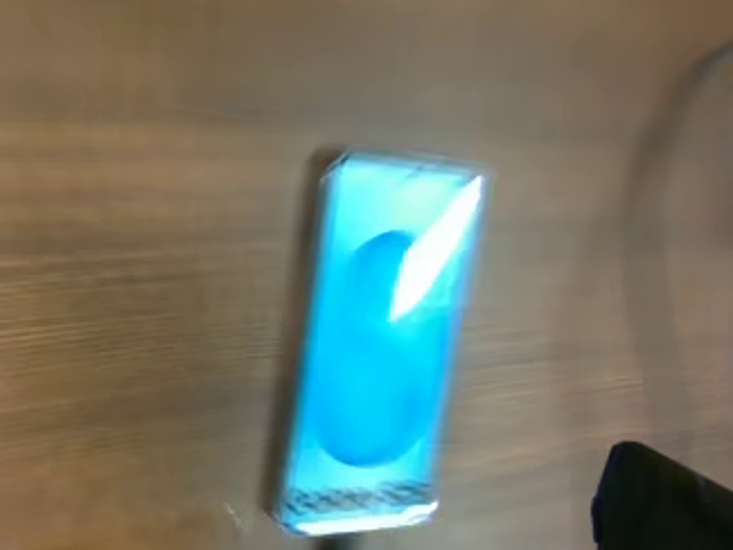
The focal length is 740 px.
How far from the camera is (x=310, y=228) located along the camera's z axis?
269 mm

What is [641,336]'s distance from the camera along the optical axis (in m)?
0.392

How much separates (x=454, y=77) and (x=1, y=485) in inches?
8.72

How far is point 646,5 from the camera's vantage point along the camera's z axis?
0.348 m

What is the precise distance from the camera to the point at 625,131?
1.171 feet

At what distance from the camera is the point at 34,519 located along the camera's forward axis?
23.0cm

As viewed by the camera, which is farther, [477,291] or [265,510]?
[477,291]

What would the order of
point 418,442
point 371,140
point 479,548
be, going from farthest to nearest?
point 479,548
point 418,442
point 371,140

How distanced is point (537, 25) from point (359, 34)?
90 millimetres

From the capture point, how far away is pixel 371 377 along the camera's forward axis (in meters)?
0.289

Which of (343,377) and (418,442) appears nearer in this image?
(343,377)

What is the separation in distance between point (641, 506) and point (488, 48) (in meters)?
0.239

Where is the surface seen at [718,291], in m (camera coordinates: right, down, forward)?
(0.183, 0.008, 0.422)

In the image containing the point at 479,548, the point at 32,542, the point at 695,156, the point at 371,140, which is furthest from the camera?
the point at 695,156

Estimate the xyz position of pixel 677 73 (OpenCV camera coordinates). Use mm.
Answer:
(147, -97, 371)

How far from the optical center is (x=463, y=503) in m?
0.343

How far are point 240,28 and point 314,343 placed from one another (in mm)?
116

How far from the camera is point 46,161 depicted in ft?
0.689

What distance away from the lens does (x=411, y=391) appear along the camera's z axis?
0.301 meters

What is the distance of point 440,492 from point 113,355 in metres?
0.165

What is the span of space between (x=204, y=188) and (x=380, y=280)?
7.8 centimetres

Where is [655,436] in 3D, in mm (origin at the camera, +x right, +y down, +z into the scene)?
(147, 83, 415)

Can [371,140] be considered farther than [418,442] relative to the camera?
No
